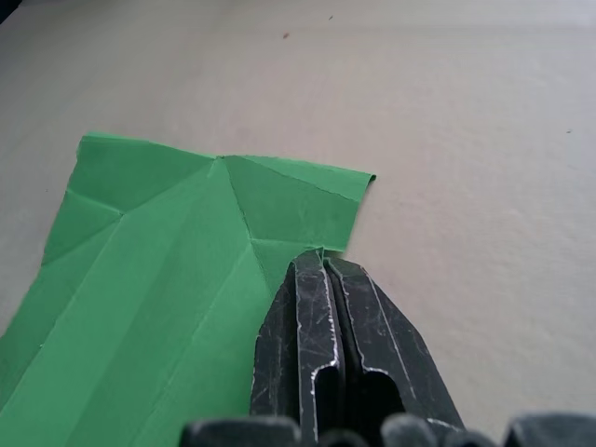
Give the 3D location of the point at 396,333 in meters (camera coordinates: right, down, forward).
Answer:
(0.018, 0.021, 0.067)

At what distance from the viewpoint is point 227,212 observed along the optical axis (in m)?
0.132

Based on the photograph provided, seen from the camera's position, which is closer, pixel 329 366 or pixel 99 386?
pixel 329 366

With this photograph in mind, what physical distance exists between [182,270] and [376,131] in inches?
3.24

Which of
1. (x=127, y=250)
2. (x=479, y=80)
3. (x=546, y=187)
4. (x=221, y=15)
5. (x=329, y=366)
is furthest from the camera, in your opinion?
(x=221, y=15)

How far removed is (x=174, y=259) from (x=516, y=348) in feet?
0.352

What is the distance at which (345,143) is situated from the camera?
12.7cm

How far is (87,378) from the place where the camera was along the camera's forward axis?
0.124 metres

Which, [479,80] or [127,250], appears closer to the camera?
[479,80]

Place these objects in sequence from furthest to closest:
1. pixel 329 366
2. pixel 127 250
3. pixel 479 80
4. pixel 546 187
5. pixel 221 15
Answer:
pixel 221 15, pixel 127 250, pixel 479 80, pixel 546 187, pixel 329 366

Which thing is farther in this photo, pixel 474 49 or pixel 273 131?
pixel 273 131

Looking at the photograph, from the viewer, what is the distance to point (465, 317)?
3.37 inches

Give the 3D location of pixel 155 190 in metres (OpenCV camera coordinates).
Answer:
(-0.061, -0.013, 0.155)

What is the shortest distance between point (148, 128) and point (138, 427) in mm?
145

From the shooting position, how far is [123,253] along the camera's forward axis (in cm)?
14.5

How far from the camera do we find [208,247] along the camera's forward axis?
127 mm

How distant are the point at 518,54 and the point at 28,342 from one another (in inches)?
8.14

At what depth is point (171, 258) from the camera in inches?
5.20

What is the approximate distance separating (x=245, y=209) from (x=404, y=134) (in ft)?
0.196

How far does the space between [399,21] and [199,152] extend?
100mm

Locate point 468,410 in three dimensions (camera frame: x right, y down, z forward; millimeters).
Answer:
(36, 40, 77)

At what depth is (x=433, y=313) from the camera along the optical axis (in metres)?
0.089

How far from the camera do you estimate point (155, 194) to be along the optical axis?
6.06 inches
